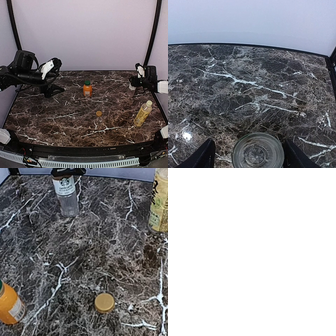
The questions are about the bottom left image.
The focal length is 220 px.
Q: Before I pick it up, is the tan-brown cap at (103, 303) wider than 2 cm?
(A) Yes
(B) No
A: A
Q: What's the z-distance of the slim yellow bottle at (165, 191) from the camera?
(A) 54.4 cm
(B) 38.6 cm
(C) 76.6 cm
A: B
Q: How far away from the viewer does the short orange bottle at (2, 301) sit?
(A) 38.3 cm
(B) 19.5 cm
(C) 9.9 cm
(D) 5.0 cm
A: A
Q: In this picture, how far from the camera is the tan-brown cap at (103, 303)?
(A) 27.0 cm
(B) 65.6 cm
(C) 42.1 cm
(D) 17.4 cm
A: C
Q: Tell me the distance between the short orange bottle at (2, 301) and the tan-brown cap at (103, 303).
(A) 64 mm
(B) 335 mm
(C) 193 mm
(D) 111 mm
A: C
